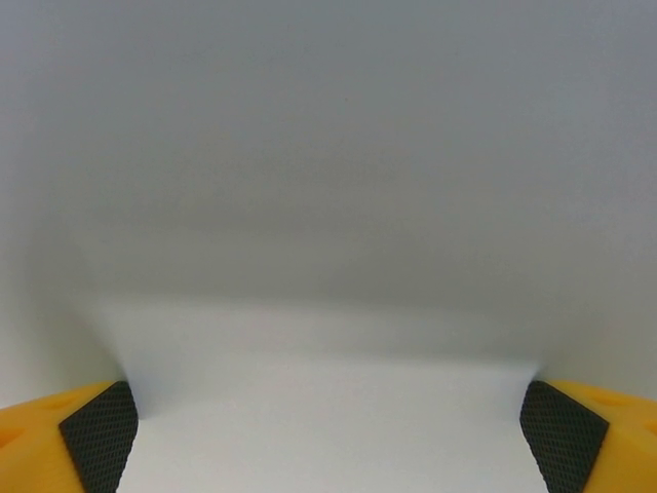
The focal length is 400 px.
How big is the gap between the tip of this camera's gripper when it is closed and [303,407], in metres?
0.006

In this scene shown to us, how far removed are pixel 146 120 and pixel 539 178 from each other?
0.218 feet

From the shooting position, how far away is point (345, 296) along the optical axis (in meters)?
0.079

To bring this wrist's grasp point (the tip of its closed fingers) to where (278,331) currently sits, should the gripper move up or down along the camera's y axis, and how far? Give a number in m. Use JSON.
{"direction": "up", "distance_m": 0.018}

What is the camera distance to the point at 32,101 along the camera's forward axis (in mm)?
65

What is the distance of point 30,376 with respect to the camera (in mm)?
90

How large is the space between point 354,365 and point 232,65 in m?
0.062

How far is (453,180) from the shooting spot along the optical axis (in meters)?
0.069

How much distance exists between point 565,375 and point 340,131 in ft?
0.233

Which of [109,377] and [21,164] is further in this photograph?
[109,377]

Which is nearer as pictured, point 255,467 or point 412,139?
point 412,139

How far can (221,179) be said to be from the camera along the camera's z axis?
6.9 centimetres

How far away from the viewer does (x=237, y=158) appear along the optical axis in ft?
0.223

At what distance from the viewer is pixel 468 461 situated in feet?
0.323

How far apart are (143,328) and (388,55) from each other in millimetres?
70

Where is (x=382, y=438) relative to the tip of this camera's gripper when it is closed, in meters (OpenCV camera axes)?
(0.013, 0.010, 0.003)

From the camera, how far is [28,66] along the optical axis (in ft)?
0.205

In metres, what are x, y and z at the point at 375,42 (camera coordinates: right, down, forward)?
(0.008, -0.031, 0.060)

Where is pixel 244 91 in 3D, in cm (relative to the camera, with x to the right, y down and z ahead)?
(-1.2, -2.5, 6.3)

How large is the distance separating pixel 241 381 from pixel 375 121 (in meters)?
0.061

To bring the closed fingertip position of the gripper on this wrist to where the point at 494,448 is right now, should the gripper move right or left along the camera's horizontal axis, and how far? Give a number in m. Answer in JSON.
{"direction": "right", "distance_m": 0.040}

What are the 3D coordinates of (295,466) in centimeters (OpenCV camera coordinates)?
(-0.7, 5.5, 10.1)

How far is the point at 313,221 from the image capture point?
72 millimetres

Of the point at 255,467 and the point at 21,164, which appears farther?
the point at 255,467

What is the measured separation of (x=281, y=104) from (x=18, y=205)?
5.1 centimetres
